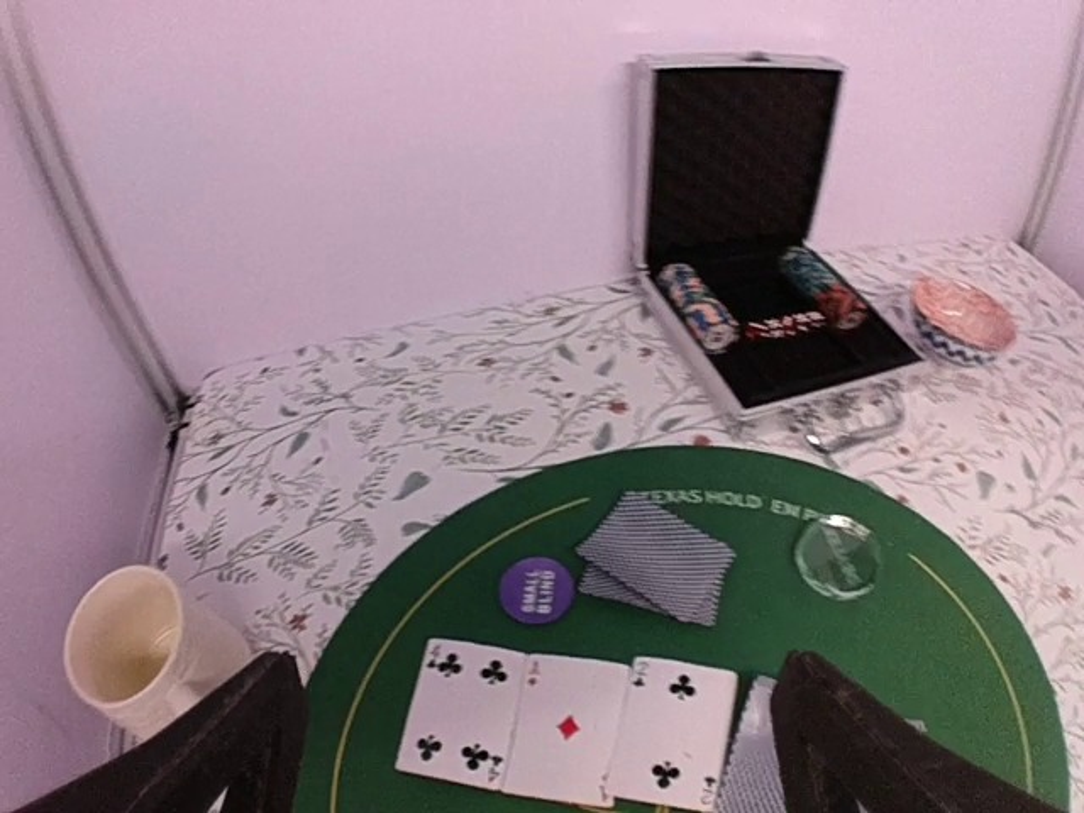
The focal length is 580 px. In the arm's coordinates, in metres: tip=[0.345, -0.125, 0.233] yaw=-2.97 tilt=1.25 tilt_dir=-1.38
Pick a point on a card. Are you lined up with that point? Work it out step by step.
Card: at (573, 695)
Where the gripper would land if lowered straight down: (560, 809)
Offset right in the image: about 0.008 m
Offset up in the image: about 0.066 m
Image right, in the arm's axes = (cos(yaw), sin(yaw)) = (cos(-2.97), sin(-2.97)) = (-0.985, -0.171)
Image up, in the arm's axes = (-sin(yaw), cos(yaw)) = (0.171, -0.985)
Move = offset right * image right + offset up * image up = 0.008 * (-0.985, -0.171) + 0.066 * (0.171, -0.985) = (0.003, -0.066) m
Goal = tip + move = (0.345, -0.125) + (0.003, -0.066) = (0.348, -0.191) m
Distance to move = sqrt(0.003^2 + (-0.066)^2) = 0.066 m
Lined up (within 0.02 m)? 0.066 >= 0.02, so no
